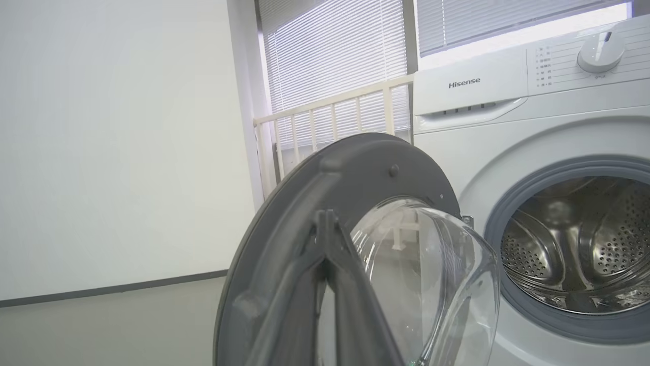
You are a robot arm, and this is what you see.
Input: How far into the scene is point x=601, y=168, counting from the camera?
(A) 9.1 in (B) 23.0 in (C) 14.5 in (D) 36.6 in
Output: C
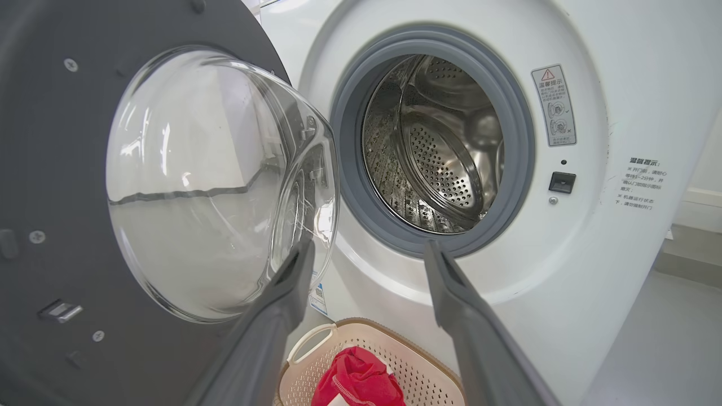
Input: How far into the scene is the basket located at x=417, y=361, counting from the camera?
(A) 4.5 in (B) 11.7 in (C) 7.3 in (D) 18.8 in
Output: D
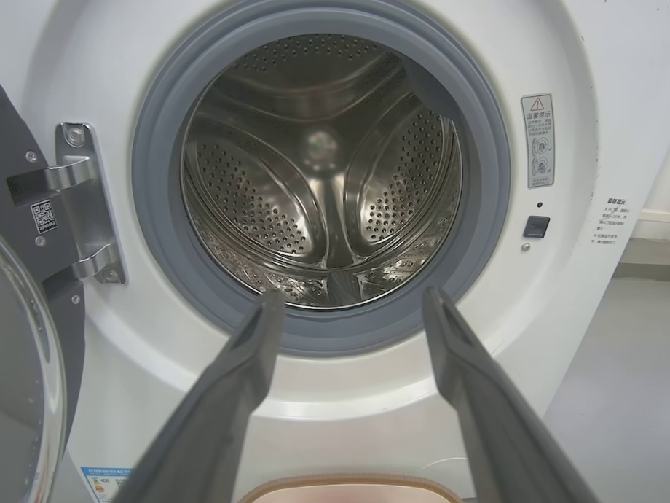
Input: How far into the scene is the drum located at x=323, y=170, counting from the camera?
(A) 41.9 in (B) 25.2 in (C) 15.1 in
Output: B
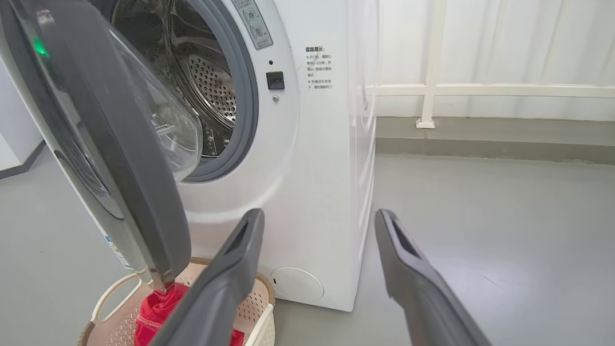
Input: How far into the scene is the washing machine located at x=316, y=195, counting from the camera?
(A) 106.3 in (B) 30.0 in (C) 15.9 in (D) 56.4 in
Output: C
